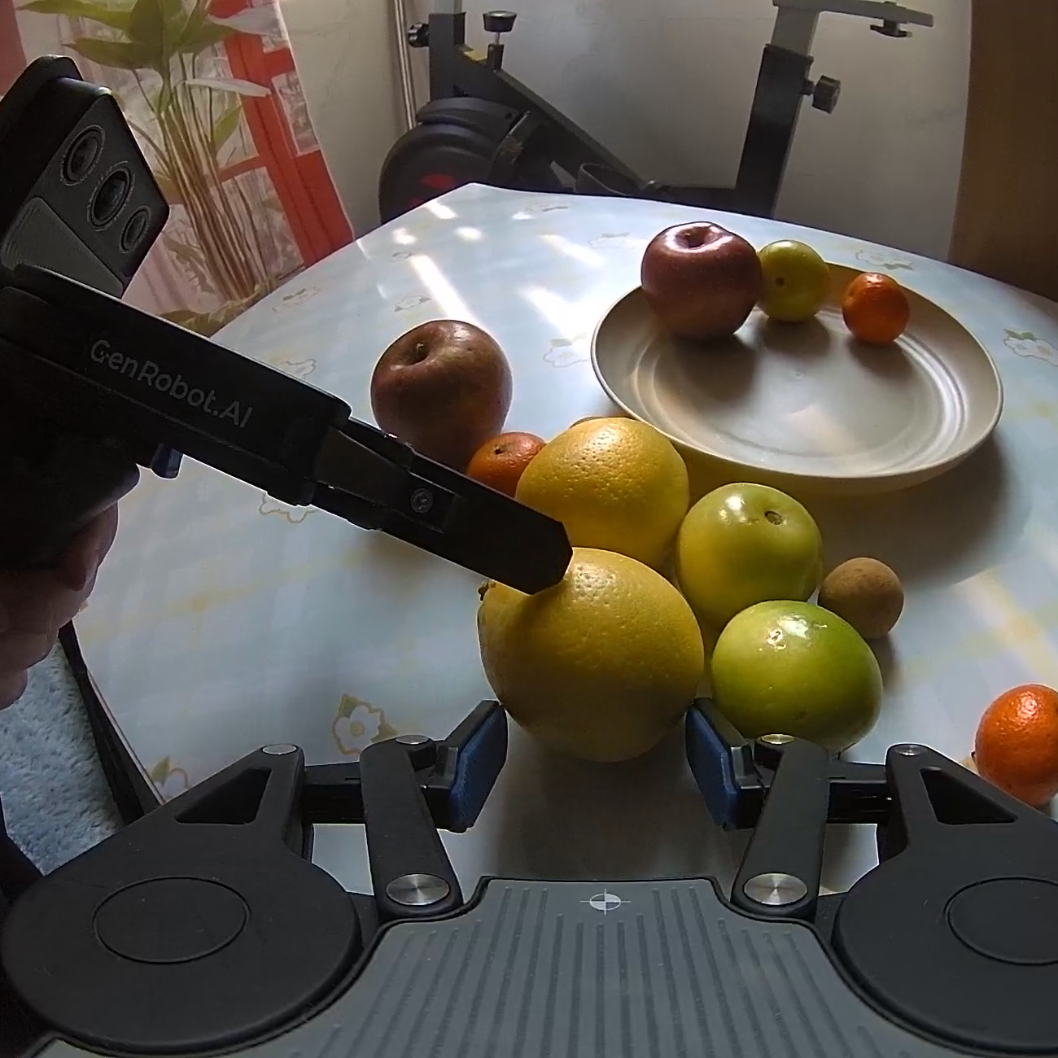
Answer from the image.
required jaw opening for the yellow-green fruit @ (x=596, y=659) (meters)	0.05
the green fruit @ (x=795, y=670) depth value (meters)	0.12
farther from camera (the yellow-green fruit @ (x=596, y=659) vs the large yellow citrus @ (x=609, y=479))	large yellow citrus
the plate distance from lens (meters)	0.27
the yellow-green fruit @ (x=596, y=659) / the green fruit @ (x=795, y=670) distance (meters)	0.04
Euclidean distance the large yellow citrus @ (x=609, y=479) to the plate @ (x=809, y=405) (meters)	0.13
